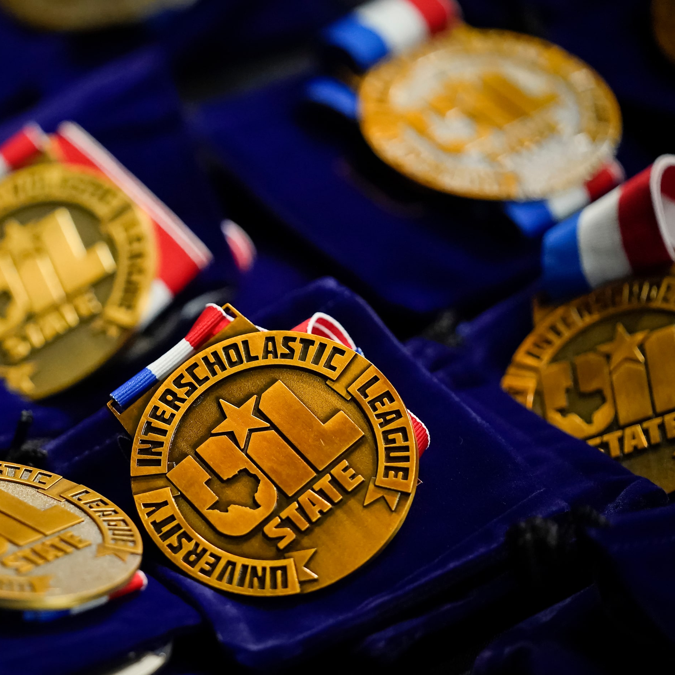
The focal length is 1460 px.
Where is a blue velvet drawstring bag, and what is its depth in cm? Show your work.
Location: (416, 551)
Opposite edges: (55, 469), (554, 490)
Span in pixels = √((554 − 55)² + (490 − 469)²) = 499 px
Physical span ≈ 11.0 cm
Distance from the camera = focal length × physical span ÷ span in pixels = 1460 × 11.0 ÷ 499 = 32.2 cm
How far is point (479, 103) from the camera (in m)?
0.45
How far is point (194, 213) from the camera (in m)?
0.43
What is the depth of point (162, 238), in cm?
41.3
